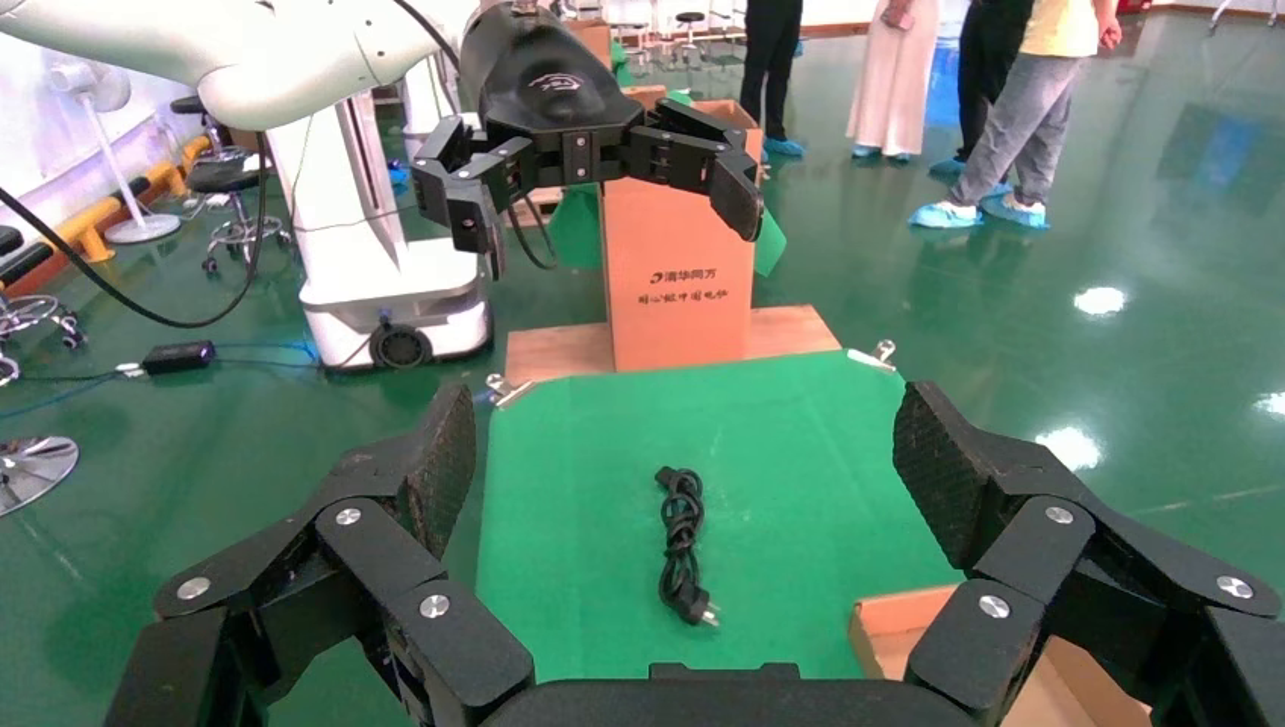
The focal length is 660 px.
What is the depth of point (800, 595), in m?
0.67
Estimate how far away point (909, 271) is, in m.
2.76
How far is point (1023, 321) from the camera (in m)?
2.40
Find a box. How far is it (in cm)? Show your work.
Location: (681, 261)
Endpoints: (606, 275), (753, 270)
Span in the image = √((753 − 606)² + (275 − 270)²) = 147 px
True span ≈ 45.8 cm
Depth = focal length × true span ÷ span in the image = 660 × 45.8 ÷ 147 = 205.6 cm
